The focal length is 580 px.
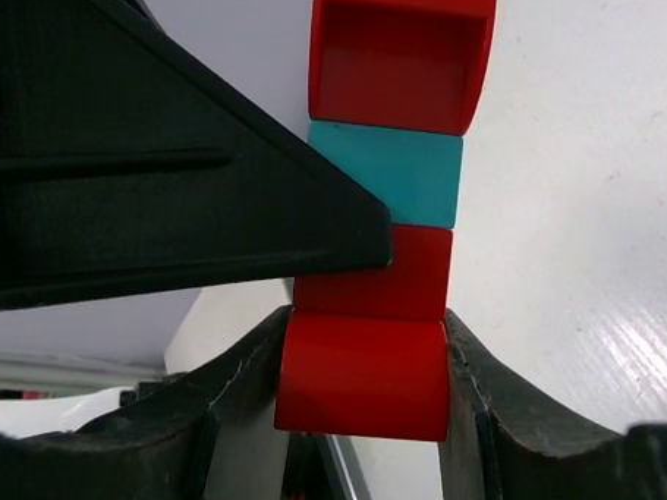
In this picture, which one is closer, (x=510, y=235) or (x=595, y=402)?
(x=595, y=402)

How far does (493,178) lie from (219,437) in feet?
1.105

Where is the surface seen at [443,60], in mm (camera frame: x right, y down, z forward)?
(21, -36, 108)

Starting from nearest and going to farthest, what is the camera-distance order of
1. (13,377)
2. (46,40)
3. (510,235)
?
(46,40)
(510,235)
(13,377)

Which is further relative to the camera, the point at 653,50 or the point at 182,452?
the point at 653,50

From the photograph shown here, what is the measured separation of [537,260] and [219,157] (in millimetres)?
272

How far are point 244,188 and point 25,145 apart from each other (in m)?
0.038

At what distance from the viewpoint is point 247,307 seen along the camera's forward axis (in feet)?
2.043

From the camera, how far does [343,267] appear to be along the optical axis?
111mm

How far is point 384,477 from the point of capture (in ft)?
1.329

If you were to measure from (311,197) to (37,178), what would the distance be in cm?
4.8

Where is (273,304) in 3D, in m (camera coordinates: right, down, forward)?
(-0.058, 0.054, 0.579)

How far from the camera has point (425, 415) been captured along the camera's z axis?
10.8 cm

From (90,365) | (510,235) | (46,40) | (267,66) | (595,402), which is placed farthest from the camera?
(90,365)

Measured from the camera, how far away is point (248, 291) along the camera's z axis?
628mm

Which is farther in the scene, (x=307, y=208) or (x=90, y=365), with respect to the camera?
(x=90, y=365)

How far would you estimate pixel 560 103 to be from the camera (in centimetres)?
34.8

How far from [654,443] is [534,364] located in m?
0.311

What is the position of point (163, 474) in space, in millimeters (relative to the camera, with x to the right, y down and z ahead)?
(-18, 23, 61)

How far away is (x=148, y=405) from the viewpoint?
88 mm

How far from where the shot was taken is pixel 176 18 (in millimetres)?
518

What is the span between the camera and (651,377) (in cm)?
26.4

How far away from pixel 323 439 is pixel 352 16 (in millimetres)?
395
